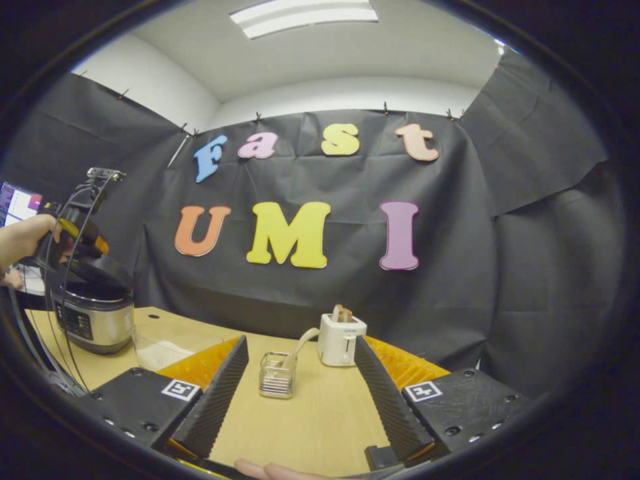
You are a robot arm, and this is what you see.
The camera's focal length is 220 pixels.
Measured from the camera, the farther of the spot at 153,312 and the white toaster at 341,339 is the spot at 153,312.
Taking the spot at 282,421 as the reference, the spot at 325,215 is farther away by 66 centimeters.
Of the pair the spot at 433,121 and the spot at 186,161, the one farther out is the spot at 186,161.
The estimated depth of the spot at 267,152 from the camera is 110 centimeters.
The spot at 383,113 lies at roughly 104 centimeters from the camera.
